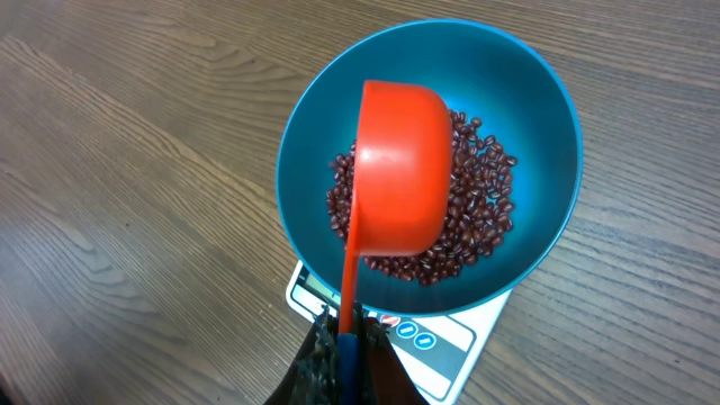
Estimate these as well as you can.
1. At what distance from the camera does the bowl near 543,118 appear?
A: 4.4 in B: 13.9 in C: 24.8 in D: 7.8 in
D
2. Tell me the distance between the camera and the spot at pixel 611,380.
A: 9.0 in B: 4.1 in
A
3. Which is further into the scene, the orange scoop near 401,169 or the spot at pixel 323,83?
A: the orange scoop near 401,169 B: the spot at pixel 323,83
B
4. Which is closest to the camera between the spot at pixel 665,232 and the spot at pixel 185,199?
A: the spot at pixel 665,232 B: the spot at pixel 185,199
A
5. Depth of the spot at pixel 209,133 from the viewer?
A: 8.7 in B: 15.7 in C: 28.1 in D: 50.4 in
B
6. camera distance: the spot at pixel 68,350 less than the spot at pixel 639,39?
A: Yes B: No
B
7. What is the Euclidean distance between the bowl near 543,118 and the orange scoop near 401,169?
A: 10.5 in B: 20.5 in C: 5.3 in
C
